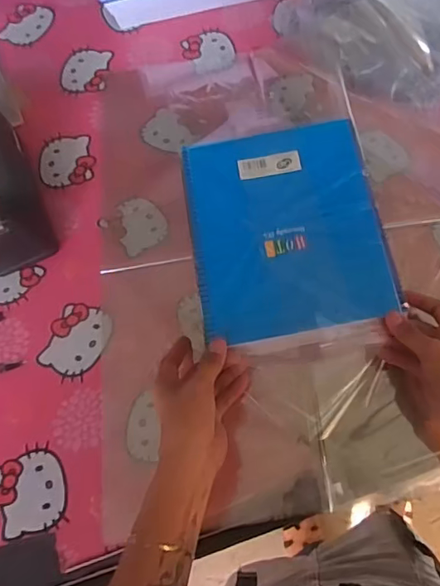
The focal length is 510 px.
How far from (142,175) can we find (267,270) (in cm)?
24.6

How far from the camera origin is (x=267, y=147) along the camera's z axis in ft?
1.953

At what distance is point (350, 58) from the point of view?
2.124 feet

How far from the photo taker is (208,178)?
23.03 inches

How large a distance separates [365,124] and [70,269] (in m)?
0.425

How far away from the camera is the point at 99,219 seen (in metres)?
0.664

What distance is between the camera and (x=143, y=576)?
405 millimetres

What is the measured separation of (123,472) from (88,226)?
300mm

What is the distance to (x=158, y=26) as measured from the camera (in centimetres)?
77.8

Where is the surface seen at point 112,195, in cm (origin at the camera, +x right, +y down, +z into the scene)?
(-13.1, -12.9, 67.6)

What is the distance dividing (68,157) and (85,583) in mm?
509

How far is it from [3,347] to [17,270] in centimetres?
9.6

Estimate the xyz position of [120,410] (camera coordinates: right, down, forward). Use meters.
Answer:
(-0.100, 0.124, 0.569)

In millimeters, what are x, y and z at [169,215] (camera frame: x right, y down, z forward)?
(-57, -101, 653)

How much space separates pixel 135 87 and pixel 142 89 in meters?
0.012

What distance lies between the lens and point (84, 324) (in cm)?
61.6

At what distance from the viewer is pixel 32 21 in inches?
32.37

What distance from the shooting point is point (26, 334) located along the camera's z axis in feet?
2.051
